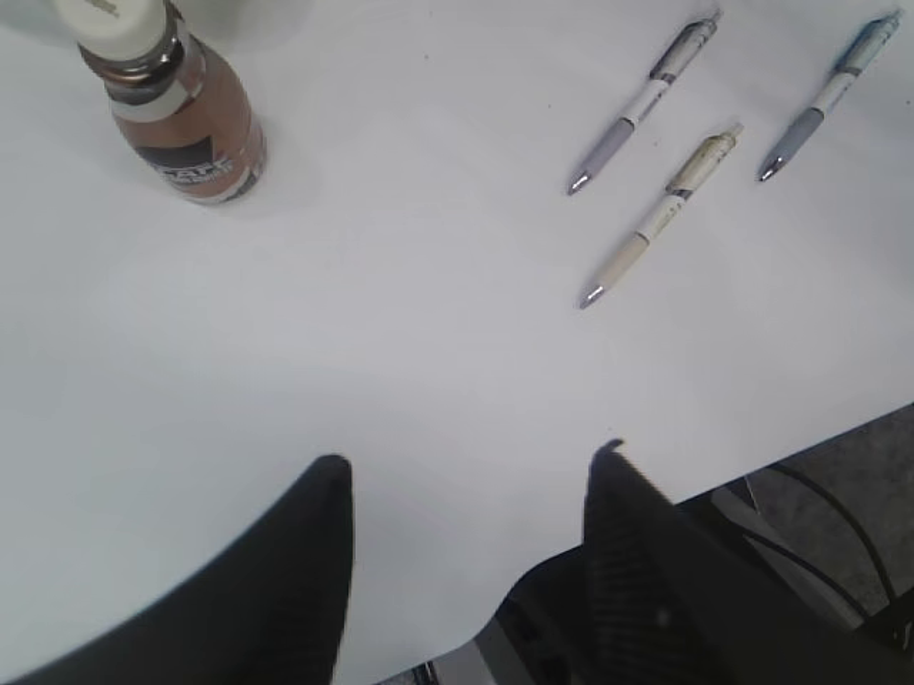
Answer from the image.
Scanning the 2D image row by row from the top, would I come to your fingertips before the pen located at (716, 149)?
no
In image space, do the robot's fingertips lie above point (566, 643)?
yes
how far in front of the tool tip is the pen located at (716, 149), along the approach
~32.7 centimeters
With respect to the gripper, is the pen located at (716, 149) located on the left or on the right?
right
